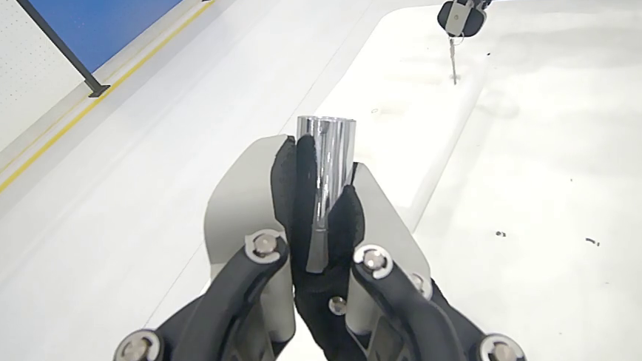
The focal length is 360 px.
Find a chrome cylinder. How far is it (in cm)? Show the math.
Location: (332, 135)
Endpoints: (319, 272), (326, 117)
Apparent size = √((326 − 319)² + (272 − 117)²) = 155 px
Real size ≈ 5.2 cm
Distance = focal length × real size ÷ apparent size = 360 × 5.2 ÷ 155 = 12.1 cm
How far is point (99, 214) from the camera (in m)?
1.672
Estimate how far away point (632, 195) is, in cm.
34.8
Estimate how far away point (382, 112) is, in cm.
51.5
